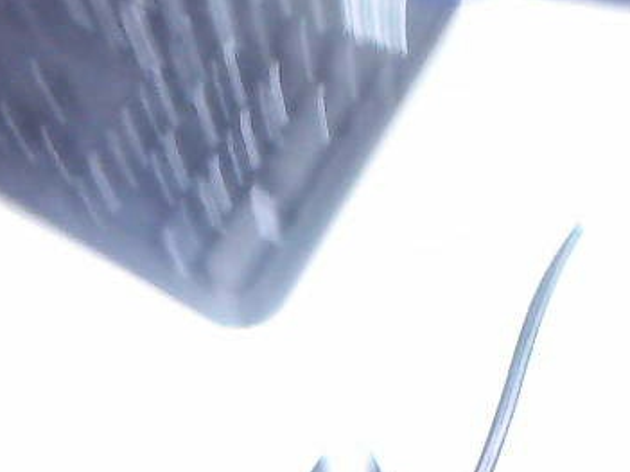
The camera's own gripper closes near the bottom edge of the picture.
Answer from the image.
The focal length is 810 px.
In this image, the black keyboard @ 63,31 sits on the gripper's left.
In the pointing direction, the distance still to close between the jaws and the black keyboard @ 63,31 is 0.21 m.
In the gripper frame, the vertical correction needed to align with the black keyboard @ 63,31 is 0.04 m down.
